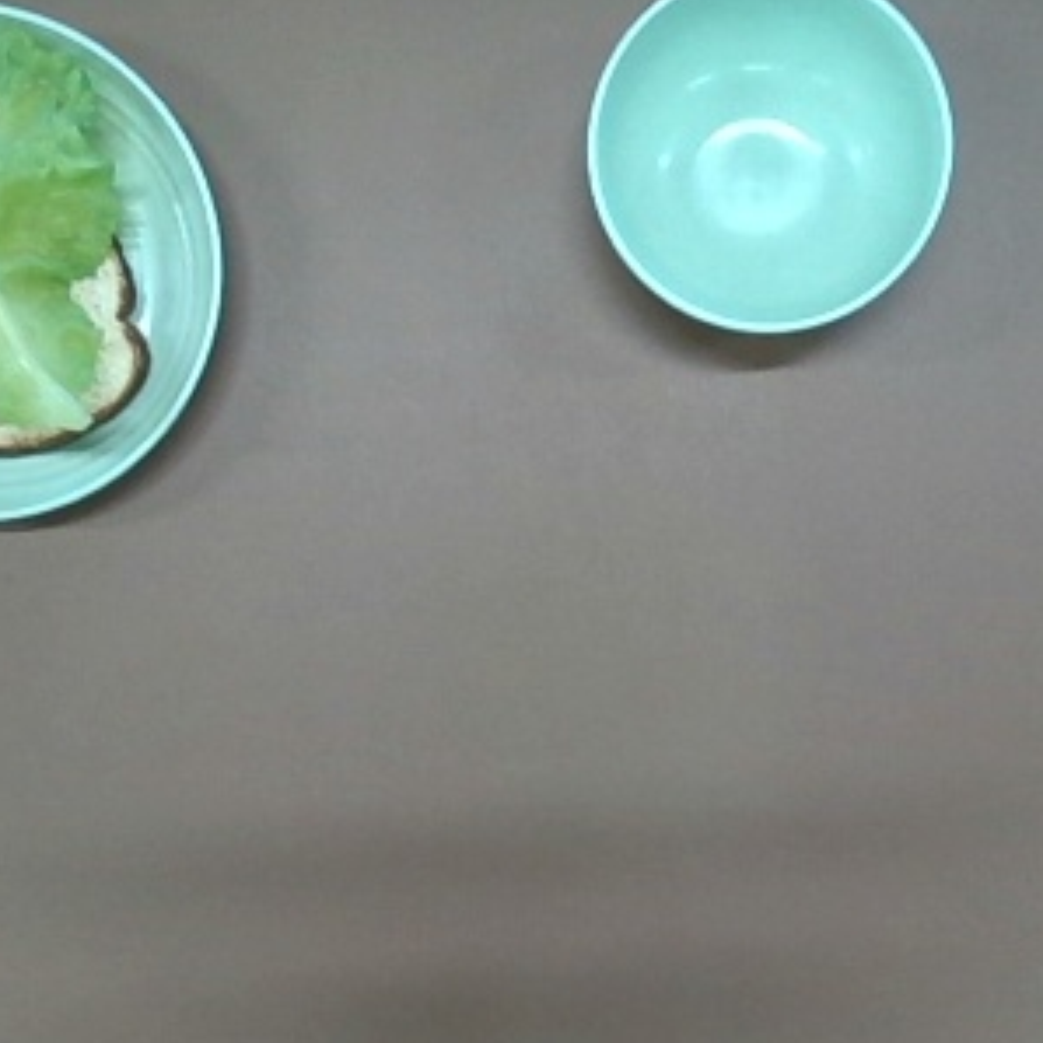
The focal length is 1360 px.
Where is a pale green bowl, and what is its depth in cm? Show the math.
Location: (768, 131)
Edges: (589, 145), (950, 145)
Apparent span = 950 − 589 = 361 px
Real span ≈ 13.4 cm
Distance from the camera = focal length × real span / apparent span = 1360 × 13.4 / 361 = 50.5 cm
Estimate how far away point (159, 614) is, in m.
0.566
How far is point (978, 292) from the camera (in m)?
0.556
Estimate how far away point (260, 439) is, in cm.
56.0
